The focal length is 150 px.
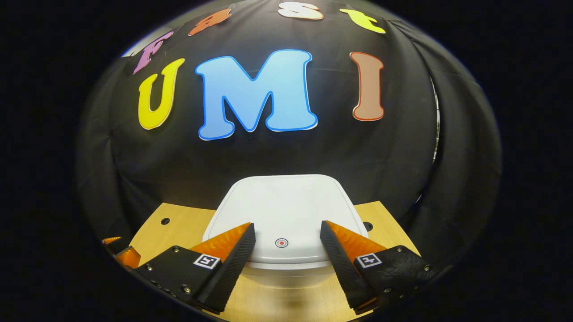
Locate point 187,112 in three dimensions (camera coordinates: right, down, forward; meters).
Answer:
(-0.319, -0.190, 0.343)

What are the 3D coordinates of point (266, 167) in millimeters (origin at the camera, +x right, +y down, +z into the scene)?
(-68, 9, 455)

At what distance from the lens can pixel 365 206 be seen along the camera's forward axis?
0.564 metres

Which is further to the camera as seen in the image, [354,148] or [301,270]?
[354,148]

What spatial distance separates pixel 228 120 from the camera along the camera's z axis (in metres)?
0.363

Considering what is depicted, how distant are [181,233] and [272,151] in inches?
20.74

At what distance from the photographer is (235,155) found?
42.5 centimetres

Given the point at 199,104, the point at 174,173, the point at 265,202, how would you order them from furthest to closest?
the point at 174,173 → the point at 199,104 → the point at 265,202

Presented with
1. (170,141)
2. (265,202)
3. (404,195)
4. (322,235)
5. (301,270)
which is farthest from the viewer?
(404,195)

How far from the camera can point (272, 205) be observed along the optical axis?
208 mm

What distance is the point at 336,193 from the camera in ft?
0.745

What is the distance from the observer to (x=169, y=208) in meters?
0.520

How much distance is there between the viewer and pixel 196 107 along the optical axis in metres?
0.339

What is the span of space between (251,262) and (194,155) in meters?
0.436

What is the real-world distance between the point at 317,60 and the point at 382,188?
0.641 m

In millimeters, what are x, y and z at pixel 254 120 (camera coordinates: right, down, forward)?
(-91, -138, 369)

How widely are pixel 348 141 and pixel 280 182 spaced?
309 millimetres

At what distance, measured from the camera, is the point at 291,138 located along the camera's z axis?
1.358 ft

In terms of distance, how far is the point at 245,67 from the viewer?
11.88 inches

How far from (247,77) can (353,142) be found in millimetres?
411

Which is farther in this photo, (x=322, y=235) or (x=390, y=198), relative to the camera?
(x=390, y=198)

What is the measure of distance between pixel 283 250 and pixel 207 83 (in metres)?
0.474

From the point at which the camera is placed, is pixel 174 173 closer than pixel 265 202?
No
